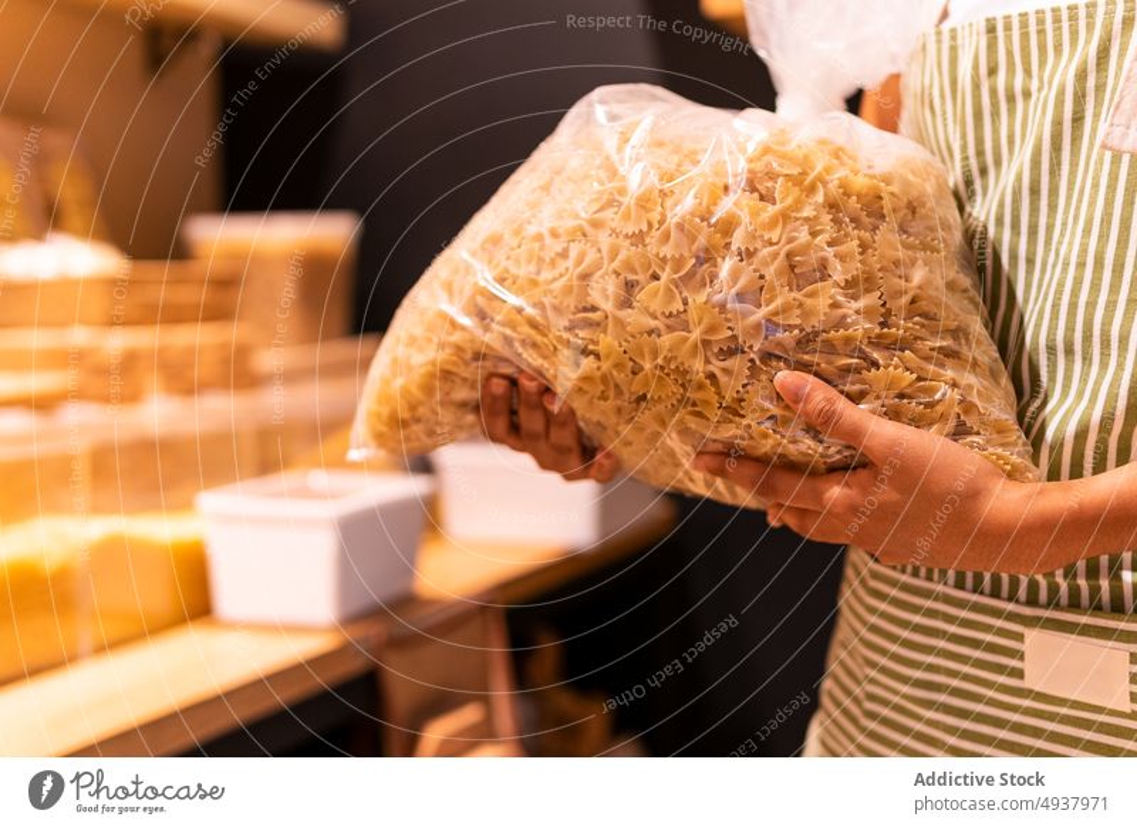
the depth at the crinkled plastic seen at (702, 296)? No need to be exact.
Maybe 38 inches.
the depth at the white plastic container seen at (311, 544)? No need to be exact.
Maybe 61 inches.
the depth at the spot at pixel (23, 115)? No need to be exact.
Maybe 60 inches.
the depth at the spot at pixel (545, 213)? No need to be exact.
Maybe 39 inches.
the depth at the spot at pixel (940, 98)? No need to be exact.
Maybe 42 inches.
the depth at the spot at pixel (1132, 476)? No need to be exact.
Maybe 37 inches.
